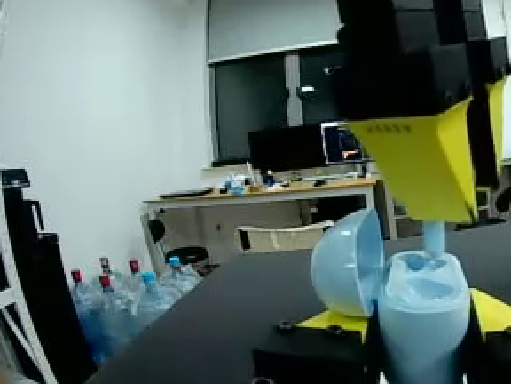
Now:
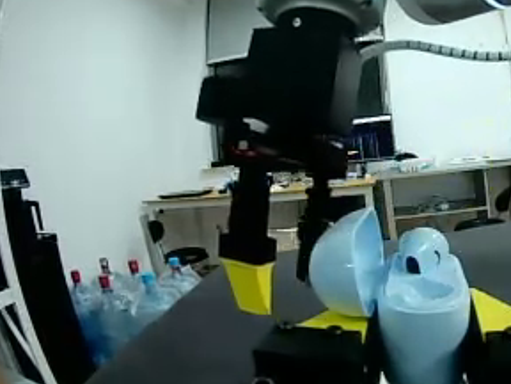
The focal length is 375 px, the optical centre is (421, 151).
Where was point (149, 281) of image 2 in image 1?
[150, 281]
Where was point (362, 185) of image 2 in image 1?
[363, 185]
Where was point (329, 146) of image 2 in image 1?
moved
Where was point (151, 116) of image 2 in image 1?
[152, 116]
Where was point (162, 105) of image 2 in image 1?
[162, 106]
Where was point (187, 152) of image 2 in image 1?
[187, 151]
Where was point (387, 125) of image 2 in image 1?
hidden
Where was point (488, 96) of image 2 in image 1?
hidden
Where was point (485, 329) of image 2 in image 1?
on the gripper
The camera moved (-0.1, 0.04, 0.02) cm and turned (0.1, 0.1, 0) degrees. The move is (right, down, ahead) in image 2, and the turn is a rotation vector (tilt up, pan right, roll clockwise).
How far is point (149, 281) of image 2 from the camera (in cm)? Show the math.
Match in image 1: (150, 281)
Lens distortion: too large to triangulate
Estimated depth ≈ 125.8 cm
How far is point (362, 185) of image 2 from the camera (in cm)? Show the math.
Match in image 1: (363, 185)
Lens distortion: small
Without the rotation = (363, 185) rotated by (-0.1, -0.1, 0) degrees = (362, 186)
Parallax in y = 186 - 185 = 1 px, too small to triangulate
Estimated depth ≈ 227.4 cm
